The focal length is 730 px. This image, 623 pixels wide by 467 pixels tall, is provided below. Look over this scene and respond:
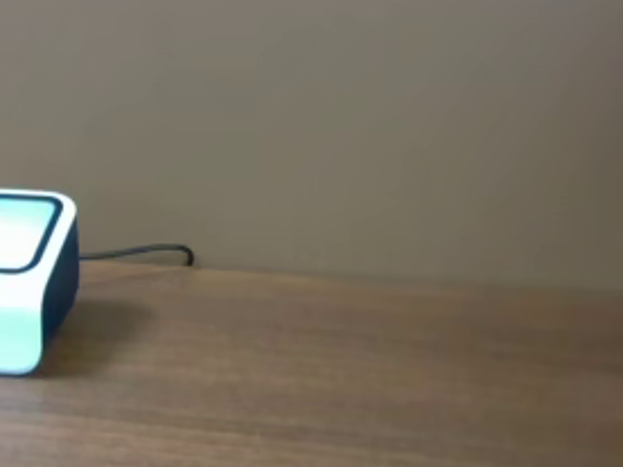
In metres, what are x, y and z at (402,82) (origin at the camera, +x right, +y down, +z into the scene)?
(0.068, -0.114, 0.577)

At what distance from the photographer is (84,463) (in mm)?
380

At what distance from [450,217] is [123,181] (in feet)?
0.90

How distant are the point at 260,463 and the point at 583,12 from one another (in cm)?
39.5

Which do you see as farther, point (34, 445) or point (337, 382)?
point (337, 382)

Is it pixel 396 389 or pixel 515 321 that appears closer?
pixel 396 389

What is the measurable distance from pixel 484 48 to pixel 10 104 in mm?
376

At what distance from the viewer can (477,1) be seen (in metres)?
0.56

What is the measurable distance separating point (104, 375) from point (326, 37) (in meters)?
0.30

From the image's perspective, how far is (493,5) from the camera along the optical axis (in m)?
0.56

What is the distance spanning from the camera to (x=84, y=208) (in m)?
0.62

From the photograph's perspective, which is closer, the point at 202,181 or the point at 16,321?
the point at 16,321

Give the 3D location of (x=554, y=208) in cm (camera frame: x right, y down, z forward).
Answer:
(19.3, -1.8, 60.9)

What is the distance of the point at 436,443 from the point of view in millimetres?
422

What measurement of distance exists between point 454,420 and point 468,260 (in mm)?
209

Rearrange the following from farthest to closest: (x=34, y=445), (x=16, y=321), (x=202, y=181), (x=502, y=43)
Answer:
1. (x=202, y=181)
2. (x=502, y=43)
3. (x=16, y=321)
4. (x=34, y=445)

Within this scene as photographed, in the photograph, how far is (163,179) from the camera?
61.1 centimetres

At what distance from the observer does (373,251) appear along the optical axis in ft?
2.06

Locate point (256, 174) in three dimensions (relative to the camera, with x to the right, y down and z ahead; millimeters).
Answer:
(-47, -47, 608)

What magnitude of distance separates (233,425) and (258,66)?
0.28m

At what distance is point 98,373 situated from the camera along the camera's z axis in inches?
18.39

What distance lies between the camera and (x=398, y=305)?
585mm

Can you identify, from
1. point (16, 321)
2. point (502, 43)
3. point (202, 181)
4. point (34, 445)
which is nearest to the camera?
point (34, 445)
